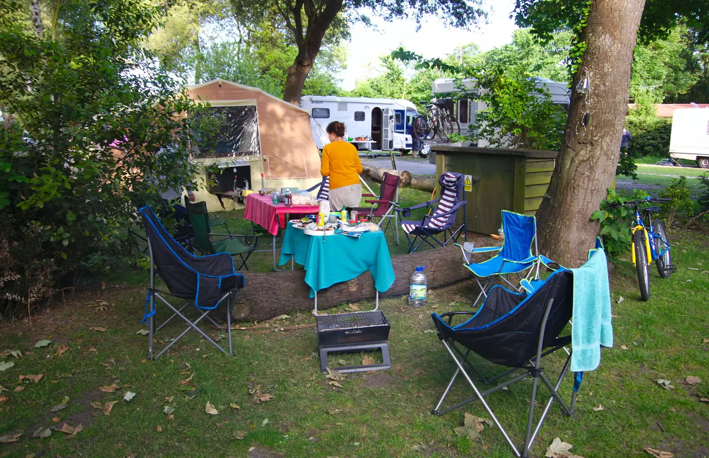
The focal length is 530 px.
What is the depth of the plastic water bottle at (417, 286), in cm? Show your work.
Edges: (419, 265), (417, 307)
Physical span ≈ 35.7 cm
Span in the image = √((419 - 417)² + (307 - 265)²) = 42 px
Depth = focal length · physical span / span in the image = 530 · 35.7 / 42 = 450.5 cm
